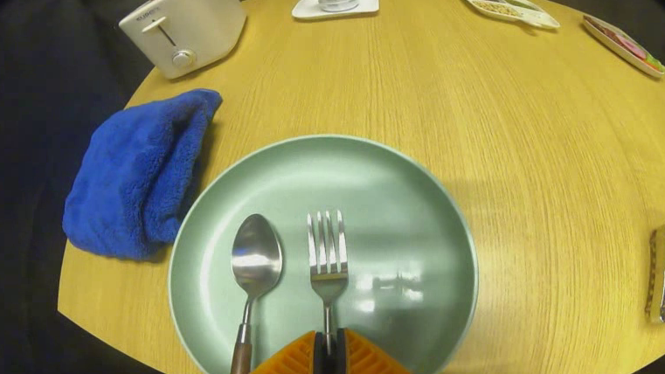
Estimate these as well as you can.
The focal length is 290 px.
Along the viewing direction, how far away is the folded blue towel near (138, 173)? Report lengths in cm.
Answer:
Its depth is about 19.1 cm.
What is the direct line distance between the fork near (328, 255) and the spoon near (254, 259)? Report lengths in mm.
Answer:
Straight line: 50 mm.
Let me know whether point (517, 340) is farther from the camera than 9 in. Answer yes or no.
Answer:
no
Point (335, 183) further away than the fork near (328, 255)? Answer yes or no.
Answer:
yes
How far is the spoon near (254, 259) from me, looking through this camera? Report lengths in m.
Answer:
0.181 m or so.
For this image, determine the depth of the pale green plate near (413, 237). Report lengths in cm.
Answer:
I'd say 17.5 cm.
